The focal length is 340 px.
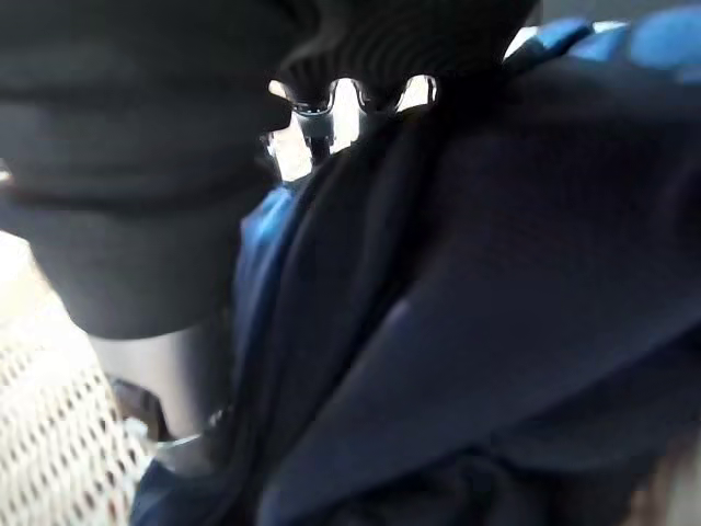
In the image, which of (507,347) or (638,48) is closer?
(507,347)

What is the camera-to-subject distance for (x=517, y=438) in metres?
0.08

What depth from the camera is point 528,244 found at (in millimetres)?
82

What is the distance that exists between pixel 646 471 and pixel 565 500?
0.82 inches

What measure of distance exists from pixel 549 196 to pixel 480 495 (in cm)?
7.1

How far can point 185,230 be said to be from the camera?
0.191ft

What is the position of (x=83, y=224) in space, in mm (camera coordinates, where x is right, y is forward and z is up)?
(-38, 52, 8)

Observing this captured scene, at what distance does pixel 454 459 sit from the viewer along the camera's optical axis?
0.268 ft

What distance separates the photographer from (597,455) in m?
0.08

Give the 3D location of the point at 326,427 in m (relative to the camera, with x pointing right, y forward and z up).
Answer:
(-0.002, 0.077, -0.033)

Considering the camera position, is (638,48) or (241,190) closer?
(241,190)

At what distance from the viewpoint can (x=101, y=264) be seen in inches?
2.25

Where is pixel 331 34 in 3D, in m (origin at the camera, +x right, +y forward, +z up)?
(0.000, 0.062, 0.044)

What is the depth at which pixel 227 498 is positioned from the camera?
8.5 centimetres

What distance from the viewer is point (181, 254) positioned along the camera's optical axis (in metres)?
0.06

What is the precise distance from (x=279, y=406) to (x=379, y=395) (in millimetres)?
25

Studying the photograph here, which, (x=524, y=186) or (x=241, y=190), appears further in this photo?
(x=524, y=186)

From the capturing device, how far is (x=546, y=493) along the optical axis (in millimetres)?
82

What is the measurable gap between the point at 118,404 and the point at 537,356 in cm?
9.3

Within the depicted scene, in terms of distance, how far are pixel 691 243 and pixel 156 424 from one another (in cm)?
12.1

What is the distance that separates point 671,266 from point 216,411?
0.10 metres
